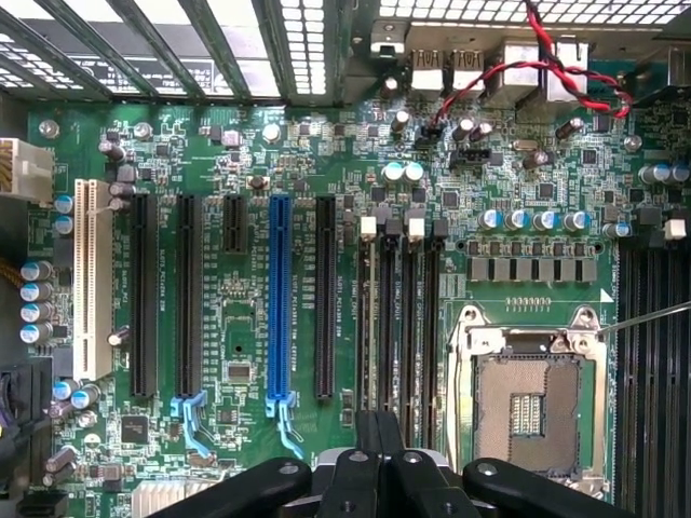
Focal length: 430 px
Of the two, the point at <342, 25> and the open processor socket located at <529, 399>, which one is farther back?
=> The farther one is the open processor socket located at <529, 399>.
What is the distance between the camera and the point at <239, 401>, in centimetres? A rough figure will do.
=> 20 cm or so.
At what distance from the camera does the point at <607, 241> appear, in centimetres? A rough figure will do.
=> 20 cm.
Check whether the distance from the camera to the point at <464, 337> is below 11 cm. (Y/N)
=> N
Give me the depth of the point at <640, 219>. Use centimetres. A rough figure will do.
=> The point at <640, 219> sits about 20 cm away.
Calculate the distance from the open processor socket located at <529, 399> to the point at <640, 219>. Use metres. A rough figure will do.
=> approx 0.10 m
